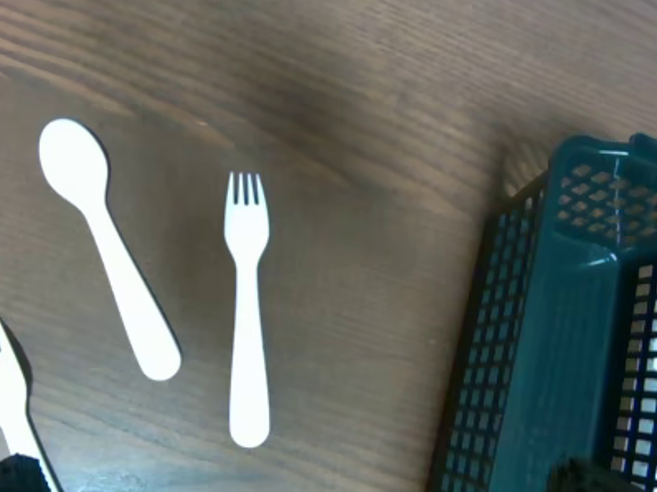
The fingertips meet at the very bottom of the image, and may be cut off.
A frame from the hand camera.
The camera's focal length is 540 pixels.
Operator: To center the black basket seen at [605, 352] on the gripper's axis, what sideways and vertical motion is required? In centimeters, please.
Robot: right 20.6, down 11.5
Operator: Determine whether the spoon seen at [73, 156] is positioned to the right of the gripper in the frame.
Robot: no
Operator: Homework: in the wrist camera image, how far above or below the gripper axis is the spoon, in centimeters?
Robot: up 1.0
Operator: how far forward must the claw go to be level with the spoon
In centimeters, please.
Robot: 23.9
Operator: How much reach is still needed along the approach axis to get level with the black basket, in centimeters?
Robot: 22.8
